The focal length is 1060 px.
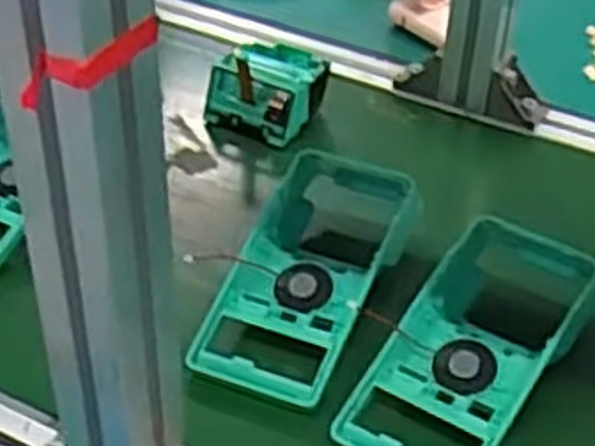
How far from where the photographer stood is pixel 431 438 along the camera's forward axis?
55.7 cm

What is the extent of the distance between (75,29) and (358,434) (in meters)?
0.298

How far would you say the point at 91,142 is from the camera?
1.199 ft

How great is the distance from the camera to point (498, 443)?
21.38 inches

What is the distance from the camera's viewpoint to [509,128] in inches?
31.69

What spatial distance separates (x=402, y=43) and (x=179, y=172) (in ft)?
0.968

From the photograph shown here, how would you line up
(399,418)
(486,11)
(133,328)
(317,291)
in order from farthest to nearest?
(486,11), (317,291), (399,418), (133,328)

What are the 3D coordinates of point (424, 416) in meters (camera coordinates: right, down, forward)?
(0.068, 0.105, 0.569)

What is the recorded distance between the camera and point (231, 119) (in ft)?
2.626

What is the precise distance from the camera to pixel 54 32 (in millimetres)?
341

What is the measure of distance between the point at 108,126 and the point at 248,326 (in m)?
0.290

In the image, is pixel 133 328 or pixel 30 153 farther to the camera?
pixel 133 328

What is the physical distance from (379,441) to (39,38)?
0.297 meters

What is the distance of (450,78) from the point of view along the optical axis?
0.811 meters

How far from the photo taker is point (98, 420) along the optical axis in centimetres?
45.8

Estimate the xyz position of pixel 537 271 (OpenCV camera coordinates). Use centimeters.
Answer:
(14.8, 3.0, 65.5)

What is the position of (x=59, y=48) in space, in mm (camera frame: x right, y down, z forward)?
(-76, -56, 344)

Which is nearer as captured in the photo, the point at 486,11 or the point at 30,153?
the point at 30,153

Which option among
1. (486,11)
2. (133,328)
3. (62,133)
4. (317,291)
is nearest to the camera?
(62,133)

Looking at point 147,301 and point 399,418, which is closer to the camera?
point 147,301

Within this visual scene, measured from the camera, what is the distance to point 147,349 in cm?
44.5

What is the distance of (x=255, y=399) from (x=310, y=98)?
0.286 meters
